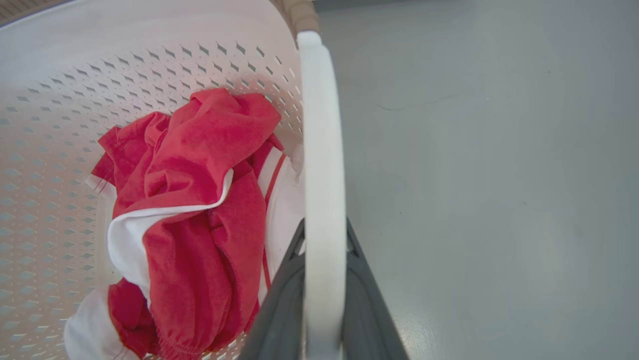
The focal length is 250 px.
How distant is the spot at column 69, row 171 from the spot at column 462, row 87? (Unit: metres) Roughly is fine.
Best guess: 0.36 m.
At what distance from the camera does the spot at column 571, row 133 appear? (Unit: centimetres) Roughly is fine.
That's 18 cm.
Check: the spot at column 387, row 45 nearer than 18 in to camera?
Yes.
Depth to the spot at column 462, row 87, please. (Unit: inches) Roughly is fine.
The spot at column 462, row 87 sits about 8 in away.
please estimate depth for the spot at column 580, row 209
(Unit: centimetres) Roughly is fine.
Roughly 18 cm from the viewpoint.
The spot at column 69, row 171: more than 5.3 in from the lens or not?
Yes.
